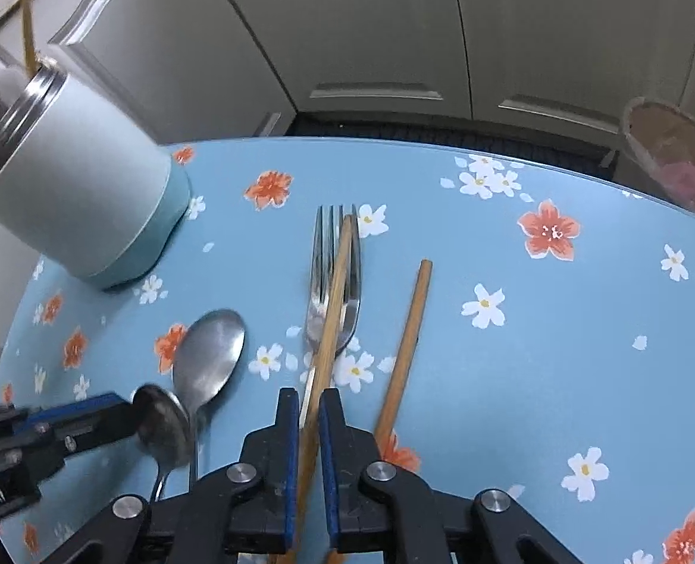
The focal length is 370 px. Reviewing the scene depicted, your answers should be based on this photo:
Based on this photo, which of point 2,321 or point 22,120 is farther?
point 2,321

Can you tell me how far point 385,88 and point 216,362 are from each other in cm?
79.3

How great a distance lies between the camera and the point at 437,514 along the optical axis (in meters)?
0.063

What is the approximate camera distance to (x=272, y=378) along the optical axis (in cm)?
15.4

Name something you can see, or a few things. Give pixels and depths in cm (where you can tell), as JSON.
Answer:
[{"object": "round woven fan", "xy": [684, 160]}, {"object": "oval spoon", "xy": [211, 356], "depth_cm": 15.7}, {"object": "small round spoon", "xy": [163, 424], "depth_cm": 14.3}, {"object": "pale green utensil holder", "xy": [83, 195], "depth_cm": 14.8}, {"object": "wooden chopstick", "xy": [336, 290], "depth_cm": 14.8}]

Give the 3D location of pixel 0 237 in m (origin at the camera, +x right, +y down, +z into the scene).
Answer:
(-0.456, -0.072, 0.323)

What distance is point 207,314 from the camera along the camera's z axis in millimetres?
171

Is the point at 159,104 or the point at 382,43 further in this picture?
the point at 382,43

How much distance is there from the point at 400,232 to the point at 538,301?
2.72 inches

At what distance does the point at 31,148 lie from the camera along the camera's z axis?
0.116m

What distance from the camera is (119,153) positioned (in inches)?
6.32

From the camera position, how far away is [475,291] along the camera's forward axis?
0.480 ft

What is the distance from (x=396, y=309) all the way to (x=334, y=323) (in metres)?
0.028

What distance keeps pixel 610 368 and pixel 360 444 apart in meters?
0.107

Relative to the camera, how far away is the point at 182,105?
0.583 metres

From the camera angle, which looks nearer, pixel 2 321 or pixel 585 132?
pixel 2 321

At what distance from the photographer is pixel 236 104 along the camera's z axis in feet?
2.342

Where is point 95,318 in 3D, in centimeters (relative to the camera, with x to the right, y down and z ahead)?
(-16.8, 2.3, 20.4)
